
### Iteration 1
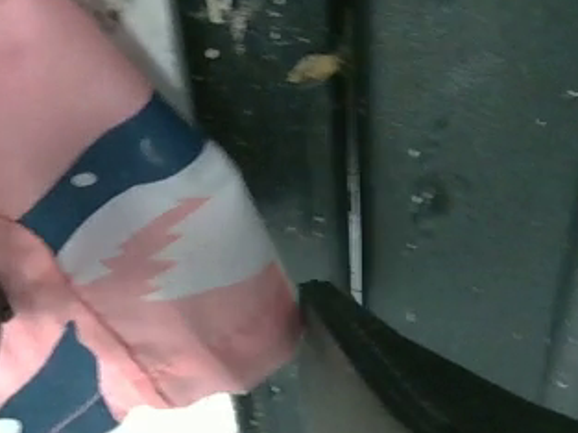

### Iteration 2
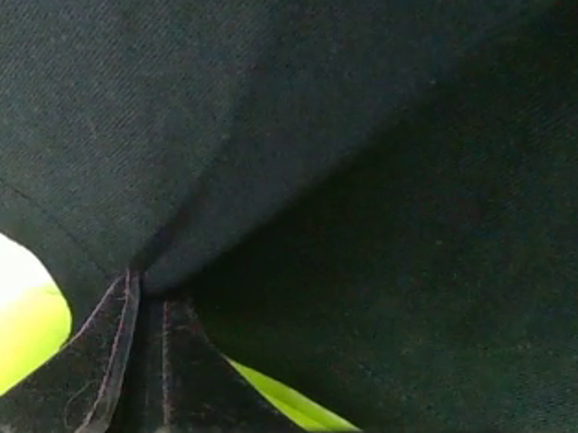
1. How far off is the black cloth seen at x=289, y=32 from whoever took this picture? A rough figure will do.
About 10 centimetres
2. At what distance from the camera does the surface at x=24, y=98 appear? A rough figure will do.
About 13 centimetres
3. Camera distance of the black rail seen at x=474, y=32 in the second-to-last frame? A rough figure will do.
About 12 centimetres
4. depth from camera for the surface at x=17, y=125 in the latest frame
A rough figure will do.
About 13 centimetres
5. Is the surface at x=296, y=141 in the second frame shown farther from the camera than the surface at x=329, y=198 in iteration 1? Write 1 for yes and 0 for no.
0
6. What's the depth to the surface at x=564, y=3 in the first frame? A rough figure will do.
About 12 centimetres
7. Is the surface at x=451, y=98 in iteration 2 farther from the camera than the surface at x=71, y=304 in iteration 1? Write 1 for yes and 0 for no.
0
